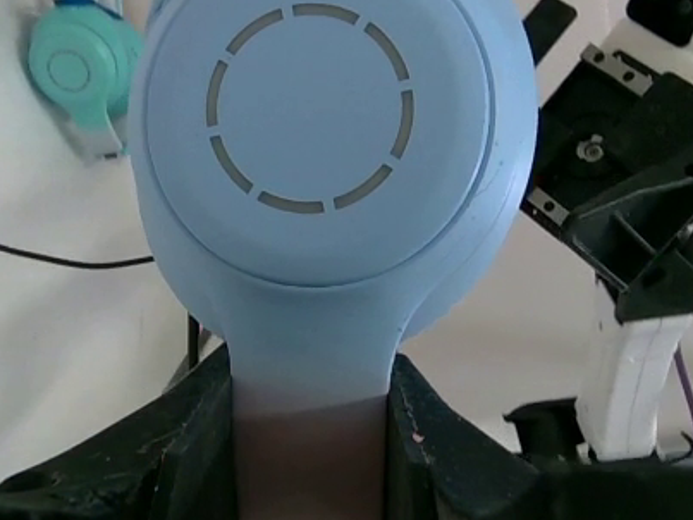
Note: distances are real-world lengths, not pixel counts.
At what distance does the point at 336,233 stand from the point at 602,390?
20.33 inches

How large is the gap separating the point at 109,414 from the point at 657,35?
1.585 ft

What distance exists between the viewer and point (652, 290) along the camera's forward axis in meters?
0.454

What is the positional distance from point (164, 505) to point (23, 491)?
17 mm

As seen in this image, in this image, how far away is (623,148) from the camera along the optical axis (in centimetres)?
34.7

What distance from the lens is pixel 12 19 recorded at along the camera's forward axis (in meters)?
0.545

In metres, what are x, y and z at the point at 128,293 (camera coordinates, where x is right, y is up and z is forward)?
(-0.210, -0.033, 0.647)

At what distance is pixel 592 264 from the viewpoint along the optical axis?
0.329 metres

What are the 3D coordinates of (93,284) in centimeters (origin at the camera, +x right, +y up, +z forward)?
(-22.0, -2.2, 58.4)

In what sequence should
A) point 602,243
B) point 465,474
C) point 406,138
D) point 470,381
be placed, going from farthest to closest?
point 470,381, point 602,243, point 406,138, point 465,474

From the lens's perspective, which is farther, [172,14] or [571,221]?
[571,221]

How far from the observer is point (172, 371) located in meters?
0.716

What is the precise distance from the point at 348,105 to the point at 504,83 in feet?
0.083

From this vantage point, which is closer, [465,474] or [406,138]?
[465,474]

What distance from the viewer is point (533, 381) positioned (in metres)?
0.901

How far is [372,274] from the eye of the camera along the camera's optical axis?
110mm

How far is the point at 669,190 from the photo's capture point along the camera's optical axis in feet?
1.044

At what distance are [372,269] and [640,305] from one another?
0.407m

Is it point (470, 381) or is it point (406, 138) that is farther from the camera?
point (470, 381)

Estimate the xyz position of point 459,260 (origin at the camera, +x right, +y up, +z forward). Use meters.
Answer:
(0.019, 0.000, 0.113)

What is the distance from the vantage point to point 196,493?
98 millimetres

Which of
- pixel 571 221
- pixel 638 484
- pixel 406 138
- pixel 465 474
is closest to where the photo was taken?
pixel 638 484
